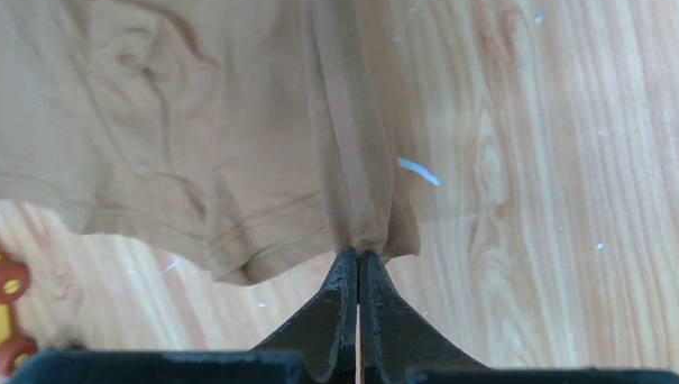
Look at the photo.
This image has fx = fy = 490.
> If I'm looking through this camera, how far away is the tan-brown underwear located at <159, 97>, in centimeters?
Approximately 24.4 centimeters.
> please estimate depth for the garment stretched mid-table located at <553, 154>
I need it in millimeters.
Depth: 185 millimeters.
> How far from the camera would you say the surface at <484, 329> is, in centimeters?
The depth is 22.0 centimeters.
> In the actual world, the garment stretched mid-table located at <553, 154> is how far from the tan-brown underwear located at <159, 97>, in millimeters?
Close to 184 millimeters.
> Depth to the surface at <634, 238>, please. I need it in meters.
Around 0.183 meters.
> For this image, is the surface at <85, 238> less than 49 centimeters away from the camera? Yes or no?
Yes.
